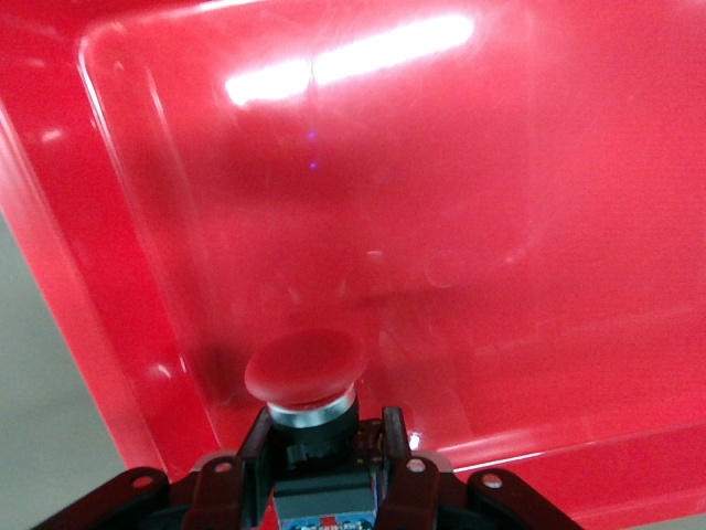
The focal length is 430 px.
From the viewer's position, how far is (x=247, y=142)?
15.1 centimetres

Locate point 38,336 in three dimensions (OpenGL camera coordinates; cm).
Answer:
(-12.9, -2.7, -17.1)

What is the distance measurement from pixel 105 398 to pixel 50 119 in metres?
0.094

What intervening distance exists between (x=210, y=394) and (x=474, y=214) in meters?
0.134

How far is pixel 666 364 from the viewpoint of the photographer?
0.198 meters

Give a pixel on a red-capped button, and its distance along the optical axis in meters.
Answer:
(306, 367), 0.137 meters

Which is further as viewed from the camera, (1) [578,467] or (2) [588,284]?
(1) [578,467]

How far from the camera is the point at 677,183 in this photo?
16.9 centimetres

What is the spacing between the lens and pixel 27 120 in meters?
0.123

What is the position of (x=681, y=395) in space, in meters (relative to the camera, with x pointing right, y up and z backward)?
(0.157, -0.061, -0.205)

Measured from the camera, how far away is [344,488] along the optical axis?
5.33 inches

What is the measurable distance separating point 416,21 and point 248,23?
0.056 m

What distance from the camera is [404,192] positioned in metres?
0.162

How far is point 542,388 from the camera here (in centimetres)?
19.7

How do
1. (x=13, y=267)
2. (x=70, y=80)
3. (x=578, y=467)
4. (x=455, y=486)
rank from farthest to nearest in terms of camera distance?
(x=578, y=467) > (x=13, y=267) > (x=70, y=80) > (x=455, y=486)

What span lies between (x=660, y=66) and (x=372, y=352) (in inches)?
6.04

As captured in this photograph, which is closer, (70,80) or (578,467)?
(70,80)

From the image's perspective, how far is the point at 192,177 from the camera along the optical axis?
154 mm
